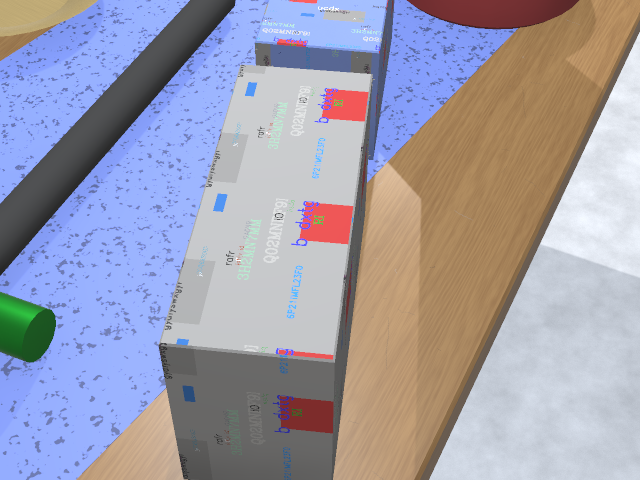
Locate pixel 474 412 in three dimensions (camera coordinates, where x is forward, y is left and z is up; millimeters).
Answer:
(1168, -187, -208)

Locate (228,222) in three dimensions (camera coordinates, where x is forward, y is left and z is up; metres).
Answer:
(0.395, 0.037, 0.007)

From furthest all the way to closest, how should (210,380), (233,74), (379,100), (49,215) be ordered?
(233,74) → (379,100) → (49,215) → (210,380)

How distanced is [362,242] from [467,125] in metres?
0.120

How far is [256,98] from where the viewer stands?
45.2cm

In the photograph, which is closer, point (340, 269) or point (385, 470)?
point (340, 269)

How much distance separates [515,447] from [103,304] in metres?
0.758

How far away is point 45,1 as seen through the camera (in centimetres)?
67.5

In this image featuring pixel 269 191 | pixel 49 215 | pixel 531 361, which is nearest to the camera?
pixel 269 191

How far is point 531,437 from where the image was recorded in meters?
1.144

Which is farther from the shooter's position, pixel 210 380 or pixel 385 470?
pixel 385 470

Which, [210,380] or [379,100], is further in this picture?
[379,100]

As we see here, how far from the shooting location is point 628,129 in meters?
1.537

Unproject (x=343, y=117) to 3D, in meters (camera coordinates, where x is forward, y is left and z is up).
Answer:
(0.442, -0.011, 0.056)

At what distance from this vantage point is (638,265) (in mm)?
1335

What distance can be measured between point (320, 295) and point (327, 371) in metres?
0.032

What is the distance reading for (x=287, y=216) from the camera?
398 mm

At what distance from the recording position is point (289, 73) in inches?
18.31

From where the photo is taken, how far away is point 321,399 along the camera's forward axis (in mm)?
365

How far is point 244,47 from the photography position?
0.645 m

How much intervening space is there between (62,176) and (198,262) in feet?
0.581

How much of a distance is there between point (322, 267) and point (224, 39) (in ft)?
1.037

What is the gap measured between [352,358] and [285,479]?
0.257 ft
